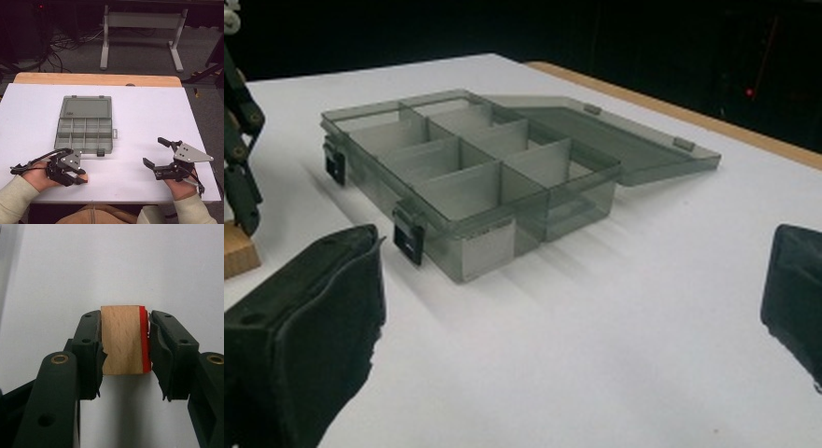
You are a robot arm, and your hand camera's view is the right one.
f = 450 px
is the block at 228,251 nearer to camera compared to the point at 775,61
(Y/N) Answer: Y
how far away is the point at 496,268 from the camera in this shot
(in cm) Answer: 25.6 cm
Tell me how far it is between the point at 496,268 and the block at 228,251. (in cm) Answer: 14.0 cm
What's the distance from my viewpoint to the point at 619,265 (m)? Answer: 0.263 m
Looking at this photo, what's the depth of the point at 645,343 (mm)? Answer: 213 mm
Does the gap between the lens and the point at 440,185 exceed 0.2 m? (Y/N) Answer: Y
